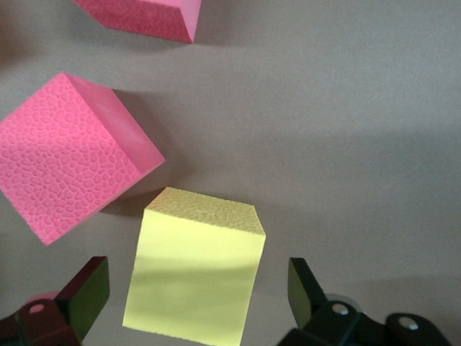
1. The pale pink block located at (71, 149) sits on which side of the fingers, left or right?
left
2. Q: how far are the fingertips from the yellow block located at (201, 243), in mm? Leave out the unit.
28
